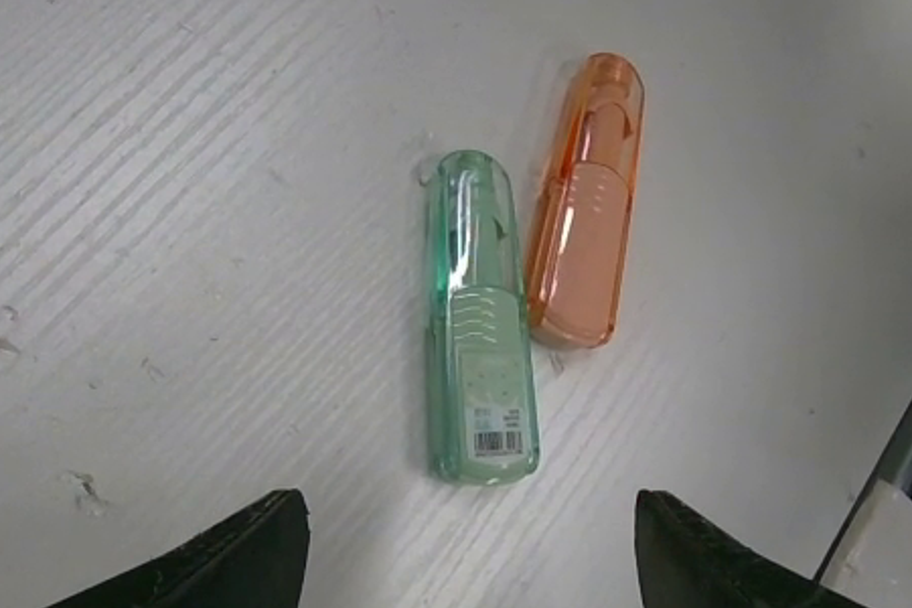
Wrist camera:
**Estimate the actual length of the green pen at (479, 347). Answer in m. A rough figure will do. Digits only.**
0.08

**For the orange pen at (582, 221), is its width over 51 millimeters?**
no

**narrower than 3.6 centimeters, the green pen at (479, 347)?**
yes

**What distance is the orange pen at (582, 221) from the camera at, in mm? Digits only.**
212

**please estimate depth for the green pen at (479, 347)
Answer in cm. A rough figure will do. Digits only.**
20

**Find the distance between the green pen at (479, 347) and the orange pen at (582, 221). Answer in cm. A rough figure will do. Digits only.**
5

